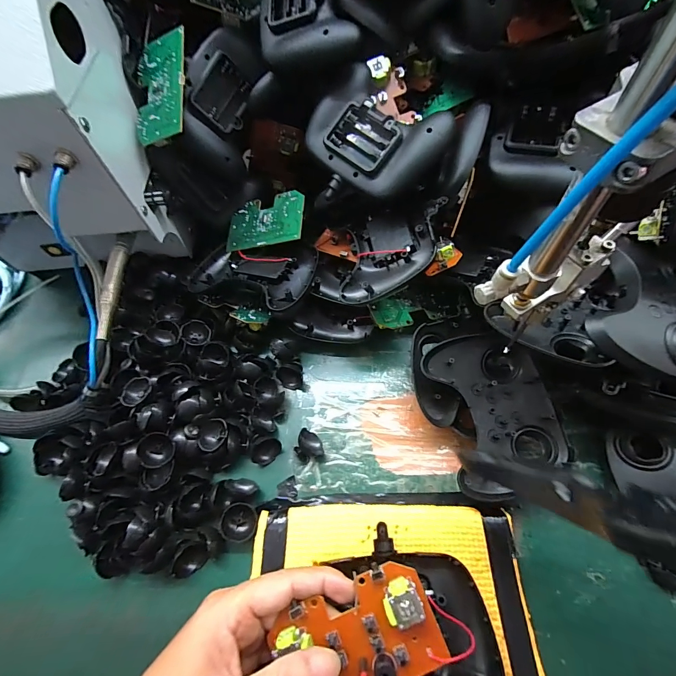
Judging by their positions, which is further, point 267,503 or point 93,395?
point 93,395

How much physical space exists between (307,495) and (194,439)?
0.352ft

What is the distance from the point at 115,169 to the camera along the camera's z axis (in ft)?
0.943

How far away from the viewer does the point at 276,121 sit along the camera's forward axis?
14.40 inches

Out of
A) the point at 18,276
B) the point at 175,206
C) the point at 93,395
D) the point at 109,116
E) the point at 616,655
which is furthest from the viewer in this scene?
the point at 18,276

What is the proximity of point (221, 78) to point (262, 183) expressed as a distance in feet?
0.340

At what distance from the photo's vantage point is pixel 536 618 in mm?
248

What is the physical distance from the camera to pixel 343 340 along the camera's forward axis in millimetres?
347

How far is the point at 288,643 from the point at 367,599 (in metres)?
0.047

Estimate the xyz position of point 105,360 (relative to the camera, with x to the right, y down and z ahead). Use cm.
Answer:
(-21.4, 2.1, 32.3)

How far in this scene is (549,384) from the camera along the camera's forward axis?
0.283 metres

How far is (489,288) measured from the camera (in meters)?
0.154

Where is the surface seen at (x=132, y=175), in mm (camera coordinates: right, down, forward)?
(-182, -144, 311)

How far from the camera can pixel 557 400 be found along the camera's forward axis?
27.8cm

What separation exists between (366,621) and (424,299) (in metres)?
0.259

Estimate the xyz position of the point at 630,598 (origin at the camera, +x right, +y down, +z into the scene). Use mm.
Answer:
(212, 189, 254)

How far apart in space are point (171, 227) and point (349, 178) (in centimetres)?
20.3

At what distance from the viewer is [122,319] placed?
13.93 inches

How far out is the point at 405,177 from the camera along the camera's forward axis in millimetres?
290

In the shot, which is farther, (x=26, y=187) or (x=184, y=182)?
(x=184, y=182)

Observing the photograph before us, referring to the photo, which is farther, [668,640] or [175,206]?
[175,206]

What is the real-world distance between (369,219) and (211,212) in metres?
0.174

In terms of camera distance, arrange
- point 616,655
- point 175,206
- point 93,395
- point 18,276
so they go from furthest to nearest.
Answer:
1. point 18,276
2. point 175,206
3. point 93,395
4. point 616,655
